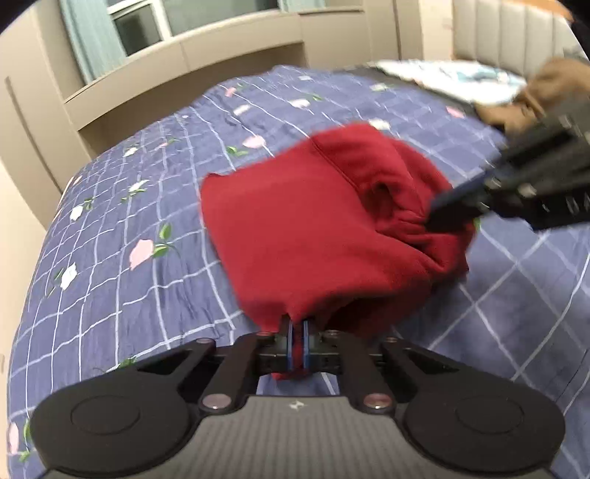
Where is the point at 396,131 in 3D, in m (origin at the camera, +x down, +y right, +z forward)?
(-0.210, 0.169, 0.407)

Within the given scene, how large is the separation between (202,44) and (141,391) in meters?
1.547

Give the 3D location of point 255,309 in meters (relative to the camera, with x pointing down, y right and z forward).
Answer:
(0.036, -0.027, 0.179)

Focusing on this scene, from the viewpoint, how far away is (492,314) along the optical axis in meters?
0.172

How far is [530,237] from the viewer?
0.208 metres

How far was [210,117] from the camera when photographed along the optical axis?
2.268 ft

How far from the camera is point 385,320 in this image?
177 millimetres

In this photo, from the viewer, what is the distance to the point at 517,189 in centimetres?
9.7

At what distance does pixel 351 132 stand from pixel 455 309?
20.1cm

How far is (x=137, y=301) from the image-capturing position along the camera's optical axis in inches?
10.40

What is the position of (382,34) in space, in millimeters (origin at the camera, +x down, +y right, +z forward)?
(-1484, 579, 1319)

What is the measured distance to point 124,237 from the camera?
0.361 metres

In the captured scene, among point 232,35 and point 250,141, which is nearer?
point 250,141

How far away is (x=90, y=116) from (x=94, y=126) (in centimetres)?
20.8

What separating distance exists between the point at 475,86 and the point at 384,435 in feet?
3.490

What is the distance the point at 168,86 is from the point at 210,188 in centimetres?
153.7

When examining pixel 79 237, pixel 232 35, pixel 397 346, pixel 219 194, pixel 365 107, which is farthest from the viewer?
pixel 232 35

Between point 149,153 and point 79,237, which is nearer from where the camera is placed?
point 79,237

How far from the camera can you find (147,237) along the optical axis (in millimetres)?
343

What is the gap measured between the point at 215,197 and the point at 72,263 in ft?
1.013

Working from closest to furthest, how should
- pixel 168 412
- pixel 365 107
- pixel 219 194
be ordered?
pixel 168 412 < pixel 219 194 < pixel 365 107

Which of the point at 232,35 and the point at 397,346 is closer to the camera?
the point at 397,346

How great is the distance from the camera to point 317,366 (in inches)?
3.97
